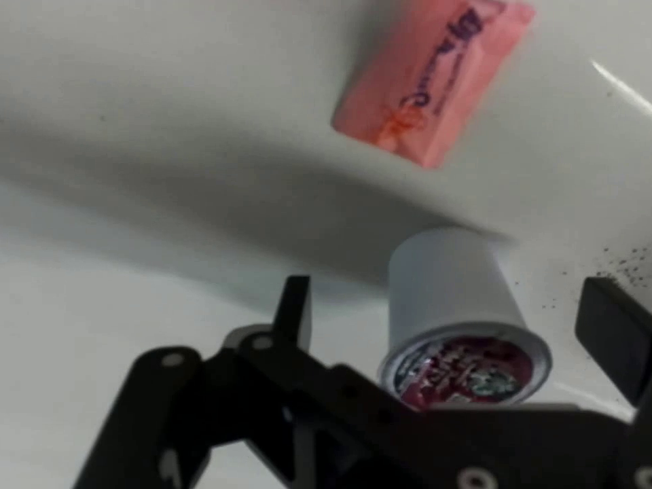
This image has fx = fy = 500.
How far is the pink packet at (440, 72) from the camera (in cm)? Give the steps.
Actual size ≈ 2.8 cm
Endpoints: (386, 37), (480, 98)
Size in the image = √((480 − 386)² + (98 − 37)²) = 112 px
Distance = focal length × actual size / size in the image = 500 × 2.8 / 112 = 12.5 cm
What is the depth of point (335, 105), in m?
0.13
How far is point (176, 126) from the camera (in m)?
0.13
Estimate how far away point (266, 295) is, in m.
0.18
